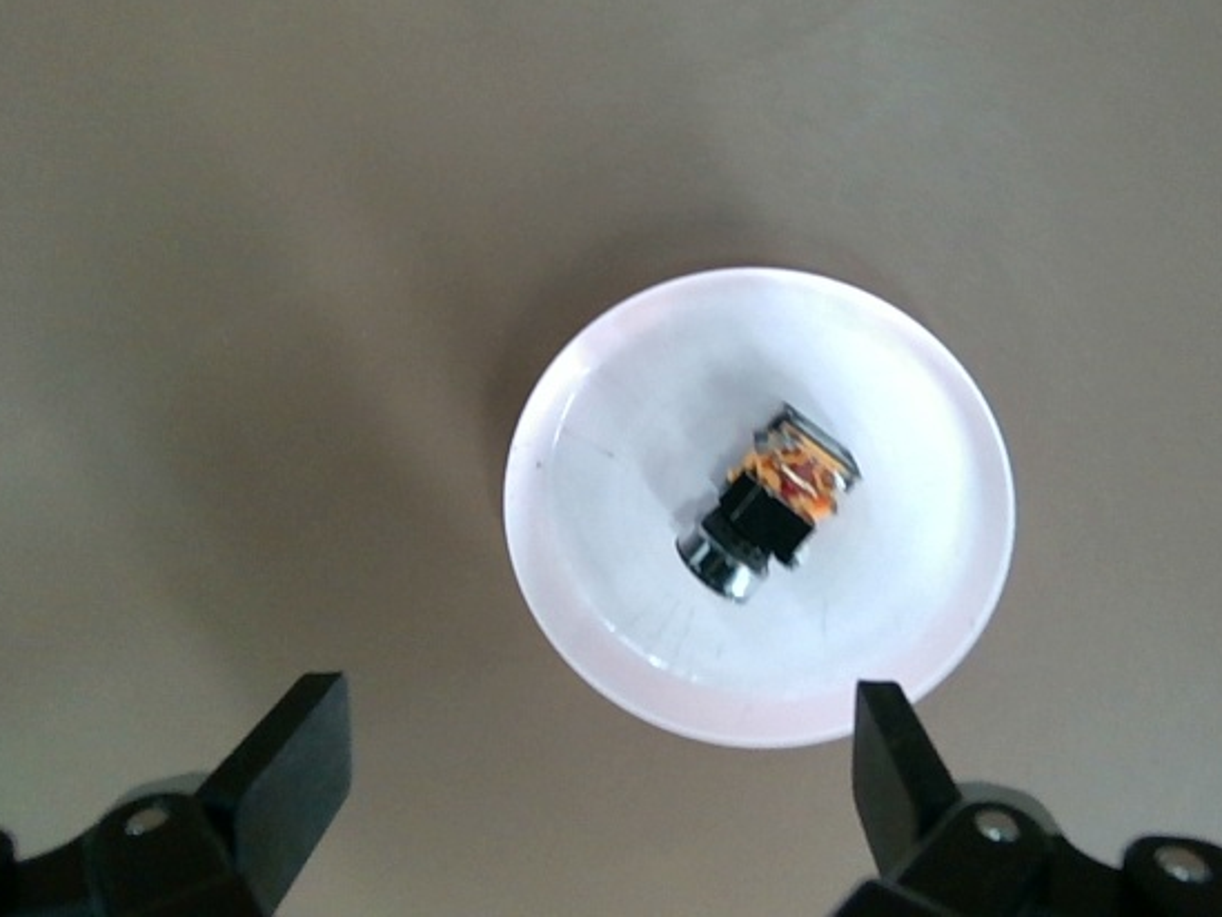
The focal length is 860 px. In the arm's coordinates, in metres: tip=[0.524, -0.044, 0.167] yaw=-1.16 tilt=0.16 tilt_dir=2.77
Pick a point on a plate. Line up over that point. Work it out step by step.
Plate: pixel (633, 426)
Spot straight below the gripper: (682, 442)
Offset right in the picture ≈ -0.019 m
Offset up in the picture ≈ 0.006 m
Picture right, in the arm's axes = (cos(yaw), sin(yaw)) = (cos(-1.16), sin(-1.16)) = (0.399, -0.917)
Picture up, in the arm's axes = (-sin(yaw), cos(yaw)) = (0.917, 0.399)
Move = offset right × picture right + offset up × picture up = -0.019 × (0.399, -0.917) + 0.006 × (0.917, 0.399) = (-0.002, 0.020) m
Goal = tip + move = (0.524, -0.044) + (-0.002, 0.020) = (0.522, -0.024) m
Distance to move = √((-0.002)² + 0.020²) = 0.02010 m
Lined up before the move (within 0.02 m)? 0.02010 ≥ 0.02, so no
